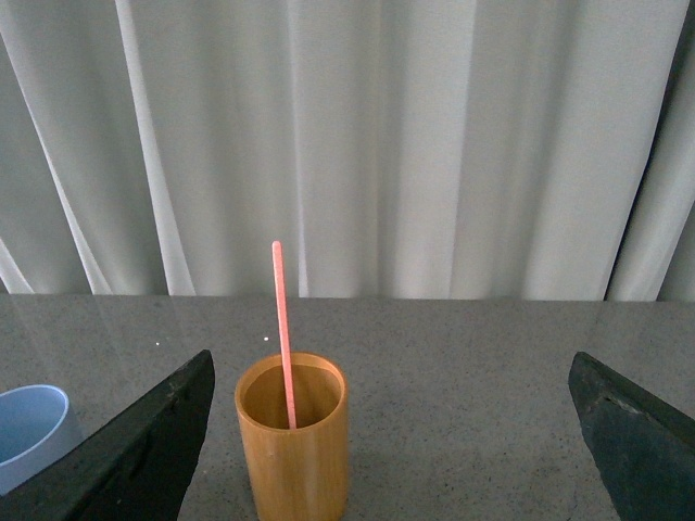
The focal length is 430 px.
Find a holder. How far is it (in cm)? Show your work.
Location: (292, 436)
Opposite edges: (242, 437), (347, 435)
Size in the image = √((347 − 242)² + (437 − 435)²) = 105 px
True size ≈ 7.5 cm
Distance from the camera = focal length × true size ÷ size in the image = 430 × 7.5 ÷ 105 = 30.7 cm
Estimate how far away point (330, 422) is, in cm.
29.2
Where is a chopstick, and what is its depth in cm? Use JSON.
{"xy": [282, 325], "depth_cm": 33.4}
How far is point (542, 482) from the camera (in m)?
0.383
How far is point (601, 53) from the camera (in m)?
0.478
